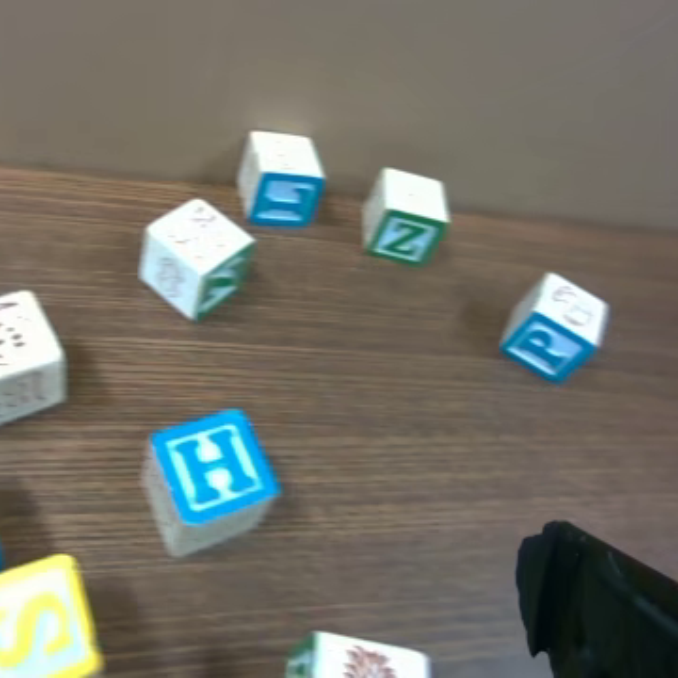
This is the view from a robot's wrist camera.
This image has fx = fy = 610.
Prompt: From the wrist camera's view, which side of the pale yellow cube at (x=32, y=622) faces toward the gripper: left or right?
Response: Right.

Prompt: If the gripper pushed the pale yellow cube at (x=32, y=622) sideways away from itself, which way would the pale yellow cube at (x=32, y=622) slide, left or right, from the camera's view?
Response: Left.

